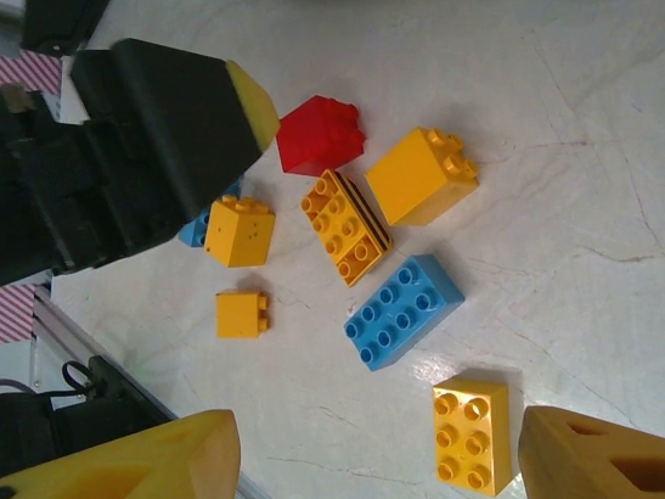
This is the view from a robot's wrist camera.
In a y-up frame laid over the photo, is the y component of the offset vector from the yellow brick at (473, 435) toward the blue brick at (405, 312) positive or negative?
positive

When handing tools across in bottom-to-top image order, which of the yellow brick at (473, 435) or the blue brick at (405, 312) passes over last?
the blue brick

